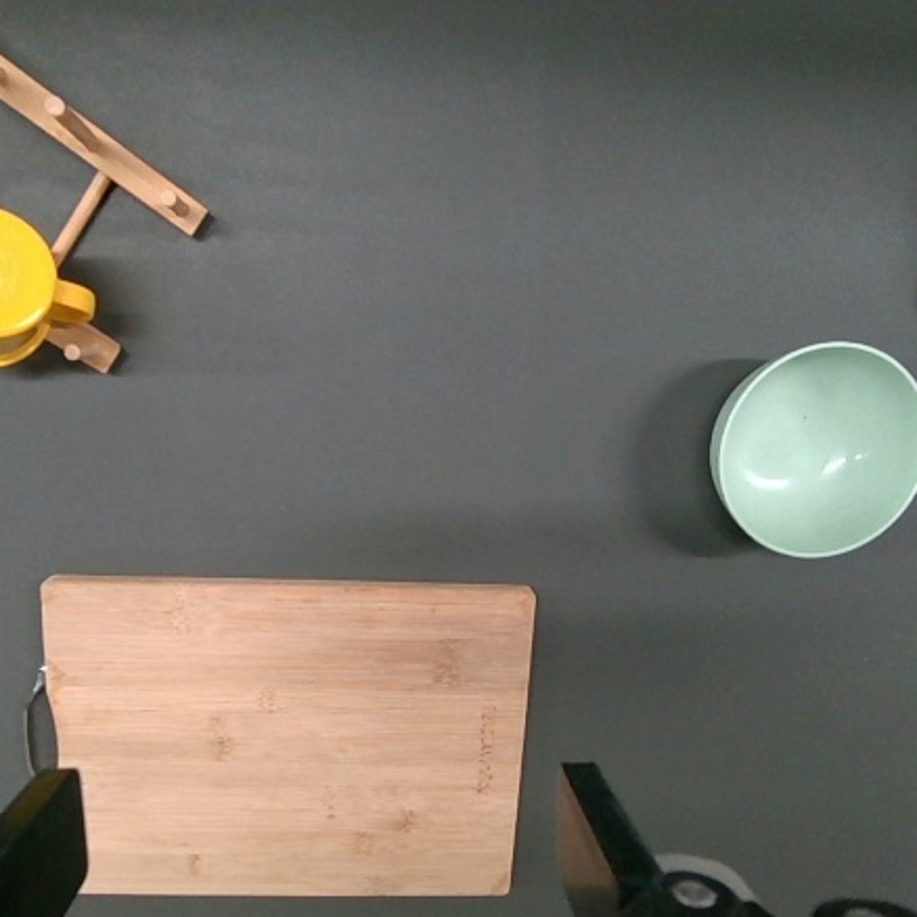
how far left-right is the wooden cutting board near (269,733) relative to the hand
[centimetres] Roughly is fine. Positive means left.
6
how much further does the gripper need to advance to be level with the wooden cutting board near (269,733)
[centimetres] Roughly is fine.
39
